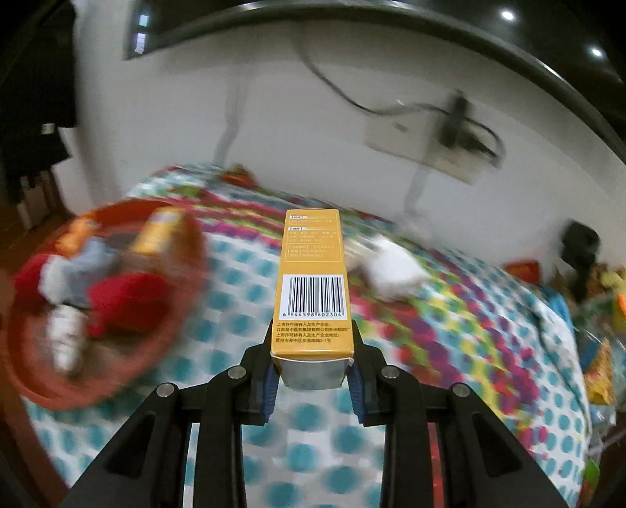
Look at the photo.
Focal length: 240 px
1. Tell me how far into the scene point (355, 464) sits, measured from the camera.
13.0 centimetres
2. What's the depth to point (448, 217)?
33.7 centimetres
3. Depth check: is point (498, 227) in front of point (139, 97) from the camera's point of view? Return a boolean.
True
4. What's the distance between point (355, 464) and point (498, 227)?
38.5 centimetres
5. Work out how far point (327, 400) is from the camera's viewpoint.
17.0 centimetres
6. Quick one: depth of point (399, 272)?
23.9 centimetres
